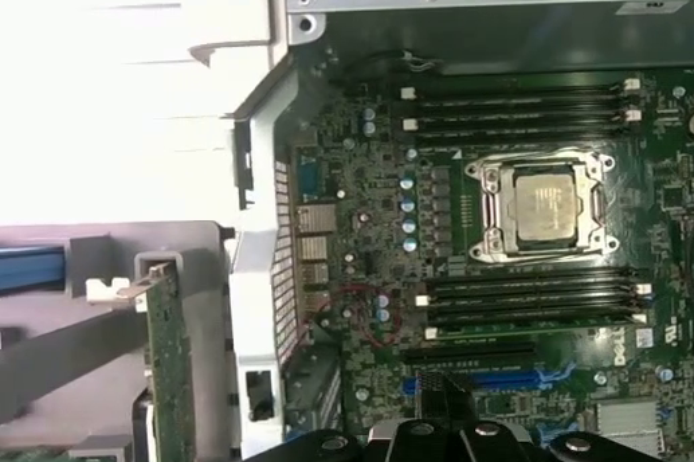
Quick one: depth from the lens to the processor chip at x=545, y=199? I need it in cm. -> It's 35.2 cm away.
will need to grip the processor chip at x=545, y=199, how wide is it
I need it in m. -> Somewhere near 0.041 m.
